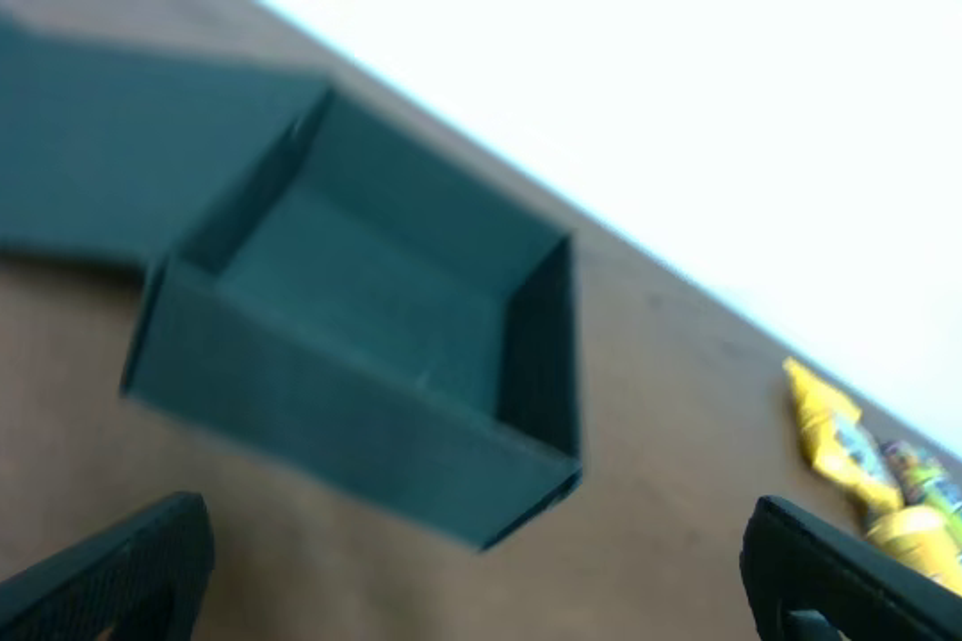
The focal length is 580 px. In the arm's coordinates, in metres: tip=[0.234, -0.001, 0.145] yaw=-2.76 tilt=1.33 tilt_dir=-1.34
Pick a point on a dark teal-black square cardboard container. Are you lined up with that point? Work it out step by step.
Dark teal-black square cardboard container: pixel (344, 437)
Where the gripper would land if lowered vertically: below the image
Error right in the image ≈ 0.014 m
Error up in the image ≈ 0.099 m
Image right, in the arm's axes = (cos(yaw), sin(yaw)) = (cos(-2.76), sin(-2.76)) = (-0.928, -0.372)
Image up, in the arm's axes = (-sin(yaw), cos(yaw)) = (0.372, -0.928)
Move = error right · image right + error up · image up = 0.014 · (-0.928, -0.372) + 0.099 · (0.372, -0.928) = (0.024, -0.097) m
Goal = tip + move = (0.234, -0.001) + (0.024, -0.097) = (0.258, -0.098) m
Length of the move = √(0.024² + (-0.097)²) = 0.100 m
Lined up (within 0.02 m)? 0.100 ≥ 0.02, so no
